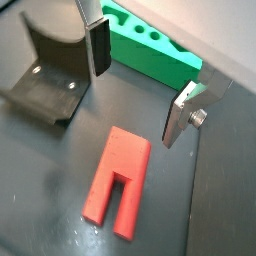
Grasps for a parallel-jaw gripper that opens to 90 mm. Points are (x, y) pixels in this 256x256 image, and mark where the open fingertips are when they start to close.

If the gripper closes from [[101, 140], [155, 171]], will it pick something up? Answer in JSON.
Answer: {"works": true}

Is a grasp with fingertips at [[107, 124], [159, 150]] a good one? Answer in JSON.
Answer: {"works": false, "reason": "slips"}

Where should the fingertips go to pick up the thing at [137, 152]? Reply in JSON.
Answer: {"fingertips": [[92, 168], [150, 194]]}

